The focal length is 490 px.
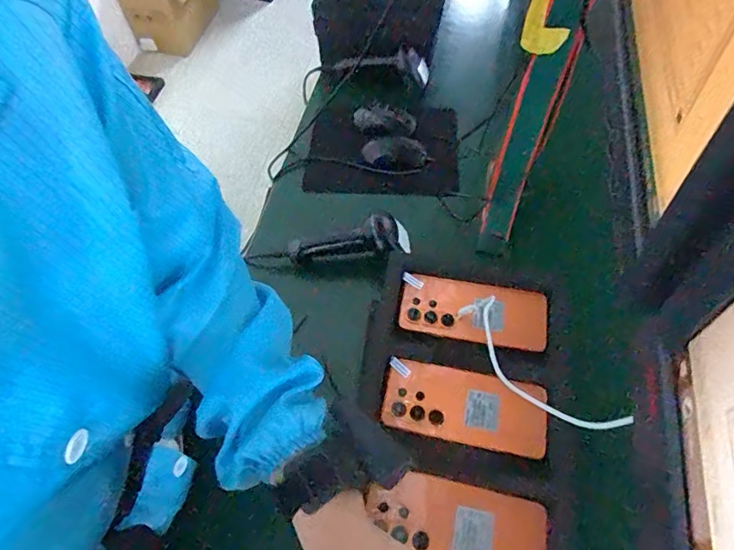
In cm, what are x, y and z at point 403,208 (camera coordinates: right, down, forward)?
(5.8, -10.7, 77.8)

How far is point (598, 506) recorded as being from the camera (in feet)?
1.500

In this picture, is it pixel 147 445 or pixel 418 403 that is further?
pixel 418 403

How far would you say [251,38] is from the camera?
216.9 cm

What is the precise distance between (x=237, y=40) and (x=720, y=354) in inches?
94.15

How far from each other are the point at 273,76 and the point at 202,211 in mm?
2069

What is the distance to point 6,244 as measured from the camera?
0.213 m

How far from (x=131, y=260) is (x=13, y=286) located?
66mm

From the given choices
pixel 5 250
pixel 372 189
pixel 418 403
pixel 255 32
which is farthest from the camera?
pixel 255 32

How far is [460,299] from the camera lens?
22.92 inches

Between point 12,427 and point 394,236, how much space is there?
0.497 m

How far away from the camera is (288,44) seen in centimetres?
219.8

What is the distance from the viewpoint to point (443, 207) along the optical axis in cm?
75.9

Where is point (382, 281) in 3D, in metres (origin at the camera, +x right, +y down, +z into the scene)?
(0.021, 0.009, 0.662)

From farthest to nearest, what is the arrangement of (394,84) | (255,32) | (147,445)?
(255,32)
(394,84)
(147,445)

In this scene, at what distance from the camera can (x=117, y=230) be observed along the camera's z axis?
26.3cm

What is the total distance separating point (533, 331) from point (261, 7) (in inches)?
84.96

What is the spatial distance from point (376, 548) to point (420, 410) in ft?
0.678

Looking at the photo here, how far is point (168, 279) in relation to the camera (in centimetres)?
31.8

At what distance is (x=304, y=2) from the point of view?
2.230 metres

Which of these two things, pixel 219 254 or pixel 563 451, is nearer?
pixel 219 254

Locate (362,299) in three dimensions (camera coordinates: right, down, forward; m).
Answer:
(-0.007, 0.033, 0.668)

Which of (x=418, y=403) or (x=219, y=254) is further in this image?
(x=418, y=403)
